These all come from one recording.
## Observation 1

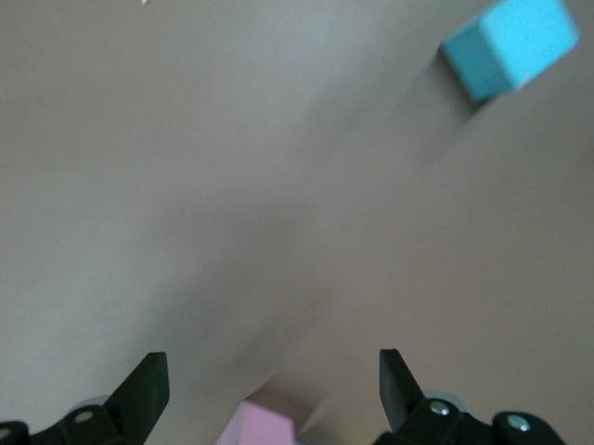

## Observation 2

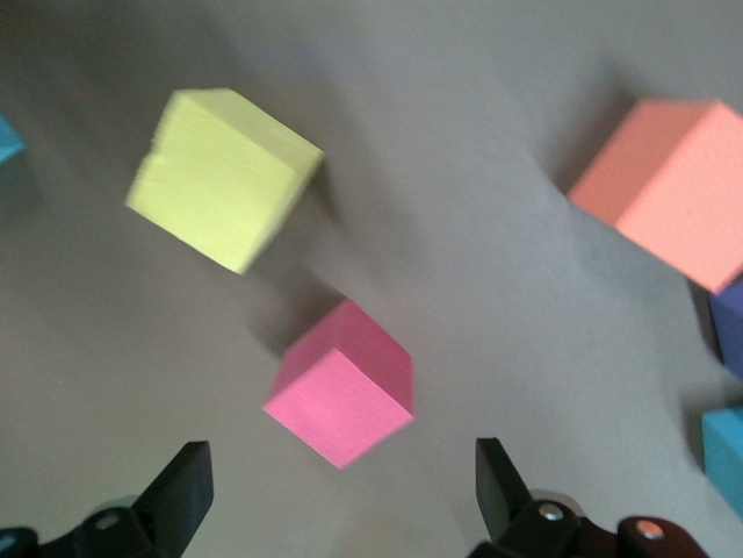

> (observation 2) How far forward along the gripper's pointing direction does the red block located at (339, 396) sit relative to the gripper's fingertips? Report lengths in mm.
80 mm
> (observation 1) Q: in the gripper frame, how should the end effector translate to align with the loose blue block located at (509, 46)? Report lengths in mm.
right 170 mm and up 180 mm
